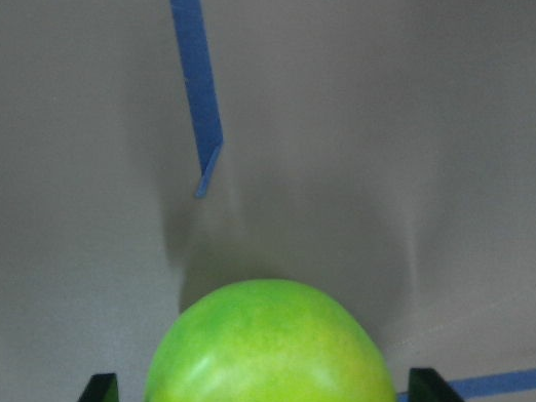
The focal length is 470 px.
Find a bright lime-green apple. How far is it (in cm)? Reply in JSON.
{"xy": [265, 369], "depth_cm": 13.9}
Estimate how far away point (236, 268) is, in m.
0.180
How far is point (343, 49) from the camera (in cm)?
15.9
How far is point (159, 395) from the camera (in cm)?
14.4
